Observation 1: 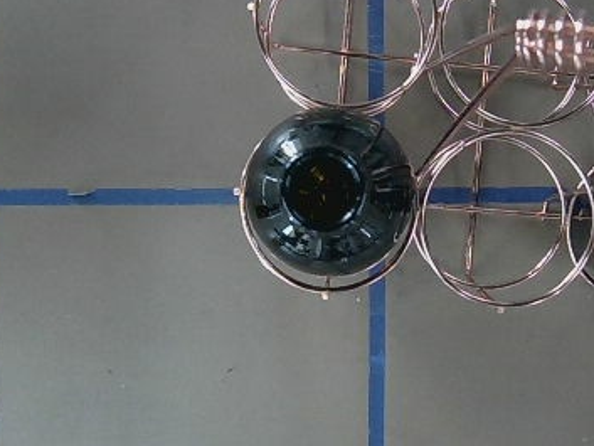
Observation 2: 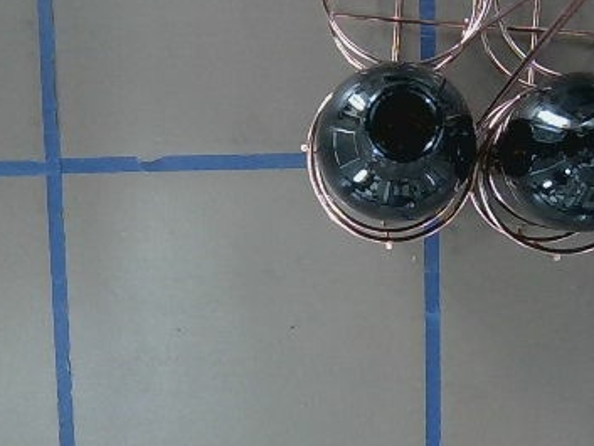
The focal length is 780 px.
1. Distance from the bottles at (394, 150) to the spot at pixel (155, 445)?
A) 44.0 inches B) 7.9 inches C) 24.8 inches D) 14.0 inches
D
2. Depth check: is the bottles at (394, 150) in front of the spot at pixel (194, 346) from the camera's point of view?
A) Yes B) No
A
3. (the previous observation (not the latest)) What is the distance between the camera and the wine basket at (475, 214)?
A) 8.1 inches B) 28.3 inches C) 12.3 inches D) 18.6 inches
D
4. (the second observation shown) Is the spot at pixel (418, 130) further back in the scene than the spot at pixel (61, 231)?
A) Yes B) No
B
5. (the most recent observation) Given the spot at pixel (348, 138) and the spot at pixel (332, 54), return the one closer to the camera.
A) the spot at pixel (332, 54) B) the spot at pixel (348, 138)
B
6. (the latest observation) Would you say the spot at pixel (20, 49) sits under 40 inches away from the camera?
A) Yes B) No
A
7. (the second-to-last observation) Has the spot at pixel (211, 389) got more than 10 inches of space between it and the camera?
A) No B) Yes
B
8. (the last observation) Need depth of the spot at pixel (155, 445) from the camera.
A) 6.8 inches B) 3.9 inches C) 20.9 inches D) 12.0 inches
C
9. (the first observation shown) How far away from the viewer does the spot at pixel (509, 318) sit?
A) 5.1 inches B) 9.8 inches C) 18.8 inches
C
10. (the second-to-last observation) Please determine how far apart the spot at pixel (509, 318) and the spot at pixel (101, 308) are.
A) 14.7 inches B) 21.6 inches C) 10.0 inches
C
